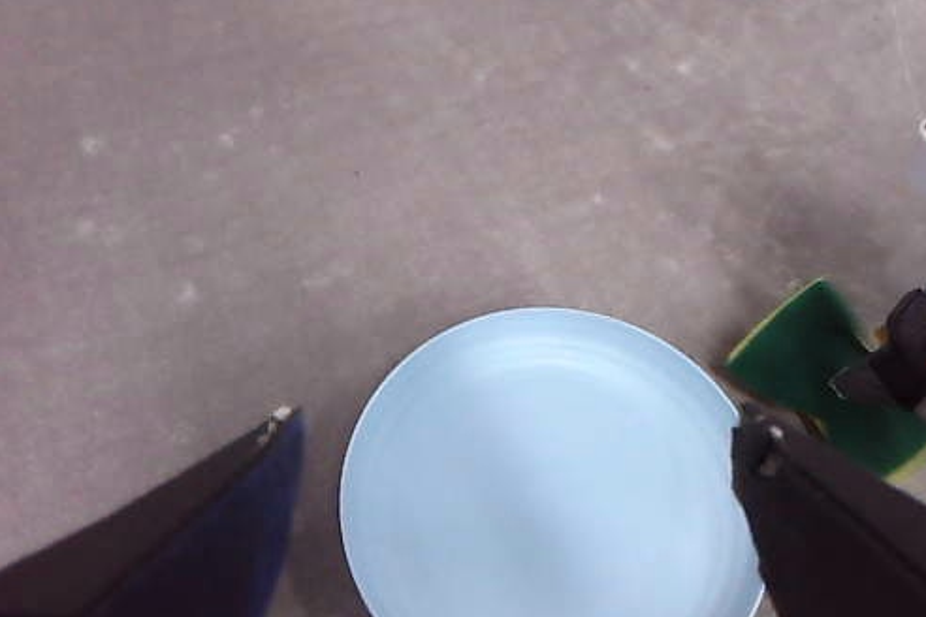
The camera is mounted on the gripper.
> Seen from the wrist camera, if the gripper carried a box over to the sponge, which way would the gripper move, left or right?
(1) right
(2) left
1
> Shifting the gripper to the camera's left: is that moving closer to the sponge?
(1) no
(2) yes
1
